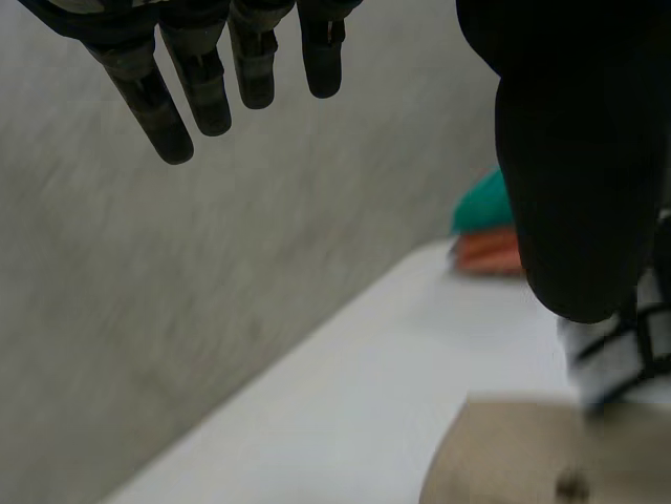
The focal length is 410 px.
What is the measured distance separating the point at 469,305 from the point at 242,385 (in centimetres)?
38.9

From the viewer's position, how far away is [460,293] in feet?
2.071

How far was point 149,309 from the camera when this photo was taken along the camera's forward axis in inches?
24.04

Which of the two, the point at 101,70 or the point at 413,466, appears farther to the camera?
the point at 101,70

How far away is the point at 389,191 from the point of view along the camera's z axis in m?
0.940

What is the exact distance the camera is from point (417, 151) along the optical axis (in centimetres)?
101.4

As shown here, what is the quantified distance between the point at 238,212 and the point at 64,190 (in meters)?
0.255

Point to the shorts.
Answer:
(514, 457)

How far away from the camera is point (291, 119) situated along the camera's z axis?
79.8 cm

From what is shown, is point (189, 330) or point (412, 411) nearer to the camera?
point (412, 411)

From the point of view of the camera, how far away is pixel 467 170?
1.129m

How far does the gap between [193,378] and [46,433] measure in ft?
0.631

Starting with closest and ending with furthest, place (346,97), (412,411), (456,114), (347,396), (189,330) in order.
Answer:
(412,411) < (347,396) < (189,330) < (346,97) < (456,114)

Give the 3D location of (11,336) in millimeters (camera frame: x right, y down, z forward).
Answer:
(-408, 101, 510)

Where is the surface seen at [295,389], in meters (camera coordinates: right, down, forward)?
(-0.060, 0.194, 0.597)

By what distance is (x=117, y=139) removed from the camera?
23.89 inches

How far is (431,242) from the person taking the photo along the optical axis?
1.011 meters

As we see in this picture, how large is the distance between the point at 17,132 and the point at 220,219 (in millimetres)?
291
